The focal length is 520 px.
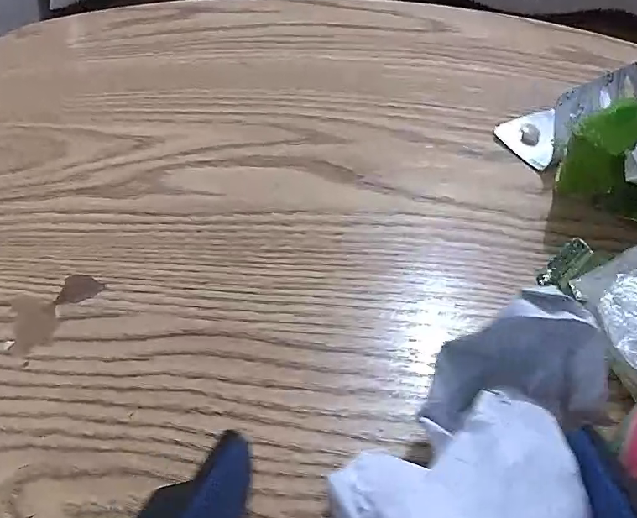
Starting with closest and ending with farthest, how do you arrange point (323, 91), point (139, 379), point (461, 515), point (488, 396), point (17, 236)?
point (461, 515) < point (488, 396) < point (139, 379) < point (17, 236) < point (323, 91)

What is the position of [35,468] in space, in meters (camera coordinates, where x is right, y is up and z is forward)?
(-0.086, -0.058, 0.127)

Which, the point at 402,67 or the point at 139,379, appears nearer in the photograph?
the point at 139,379

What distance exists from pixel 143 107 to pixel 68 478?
187 mm

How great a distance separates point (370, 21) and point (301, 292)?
22.6 cm

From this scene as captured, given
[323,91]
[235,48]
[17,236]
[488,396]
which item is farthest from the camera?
[235,48]

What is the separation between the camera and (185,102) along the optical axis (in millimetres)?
250

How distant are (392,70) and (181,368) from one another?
195 mm

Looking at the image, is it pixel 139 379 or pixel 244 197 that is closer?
pixel 139 379

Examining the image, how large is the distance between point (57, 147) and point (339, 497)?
0.219m

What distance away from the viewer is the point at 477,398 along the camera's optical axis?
0.120 meters

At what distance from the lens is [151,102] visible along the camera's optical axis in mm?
253

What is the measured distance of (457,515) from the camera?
8.4cm

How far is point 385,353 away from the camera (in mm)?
151

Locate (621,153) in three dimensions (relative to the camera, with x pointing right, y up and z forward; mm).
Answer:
(106, 40, 159)

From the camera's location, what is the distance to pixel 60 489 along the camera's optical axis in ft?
0.404

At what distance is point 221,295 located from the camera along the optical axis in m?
0.167

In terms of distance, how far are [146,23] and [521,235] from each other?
0.976 feet

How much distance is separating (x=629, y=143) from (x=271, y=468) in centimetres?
15.9

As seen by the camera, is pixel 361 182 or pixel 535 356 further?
pixel 361 182

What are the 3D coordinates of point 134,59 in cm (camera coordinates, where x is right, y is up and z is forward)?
(-11.7, 12.4, 29.1)

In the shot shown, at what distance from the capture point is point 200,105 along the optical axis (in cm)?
24.7

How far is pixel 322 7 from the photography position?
1.096ft
